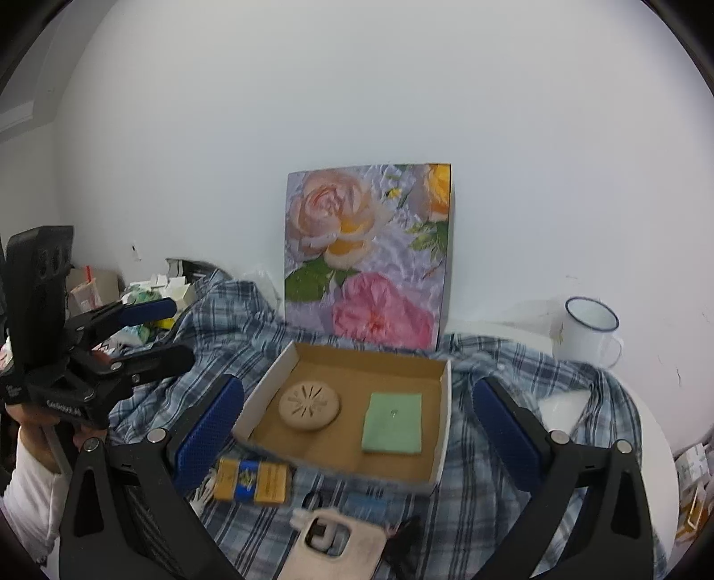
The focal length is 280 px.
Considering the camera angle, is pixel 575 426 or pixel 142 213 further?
pixel 142 213

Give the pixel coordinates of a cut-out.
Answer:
[338,544]

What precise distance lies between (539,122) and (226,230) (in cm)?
71.6

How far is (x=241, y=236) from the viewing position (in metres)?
0.615

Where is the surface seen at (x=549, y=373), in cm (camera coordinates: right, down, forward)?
(28.6, 11.1, 32.2)

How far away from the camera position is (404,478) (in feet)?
0.814

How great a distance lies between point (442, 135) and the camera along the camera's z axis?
0.381 meters

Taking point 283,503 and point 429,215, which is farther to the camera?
point 429,215

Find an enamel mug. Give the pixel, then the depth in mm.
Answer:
(588, 331), 295 mm

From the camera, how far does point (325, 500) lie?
23.3cm

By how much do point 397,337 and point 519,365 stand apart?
0.204m

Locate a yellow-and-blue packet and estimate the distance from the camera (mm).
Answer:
(251, 481), 233 mm

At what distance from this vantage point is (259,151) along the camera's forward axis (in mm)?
496

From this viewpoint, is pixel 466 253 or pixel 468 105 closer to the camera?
pixel 468 105

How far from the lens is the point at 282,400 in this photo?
34.3cm

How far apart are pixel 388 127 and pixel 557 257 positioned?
377 millimetres

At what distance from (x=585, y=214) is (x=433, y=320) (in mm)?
346

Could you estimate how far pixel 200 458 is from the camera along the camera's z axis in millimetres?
66

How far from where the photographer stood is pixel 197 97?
0.467 metres

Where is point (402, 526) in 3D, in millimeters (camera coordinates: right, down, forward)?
(40, 201, 176)
